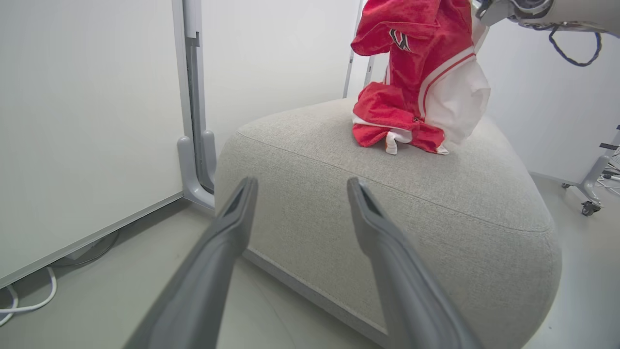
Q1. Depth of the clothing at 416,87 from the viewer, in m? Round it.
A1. 0.36 m.

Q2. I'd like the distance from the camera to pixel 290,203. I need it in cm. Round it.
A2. 37 cm.

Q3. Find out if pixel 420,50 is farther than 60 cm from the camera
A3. No.

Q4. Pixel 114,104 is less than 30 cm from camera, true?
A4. No.

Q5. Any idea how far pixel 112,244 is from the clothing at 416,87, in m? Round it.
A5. 0.76 m.

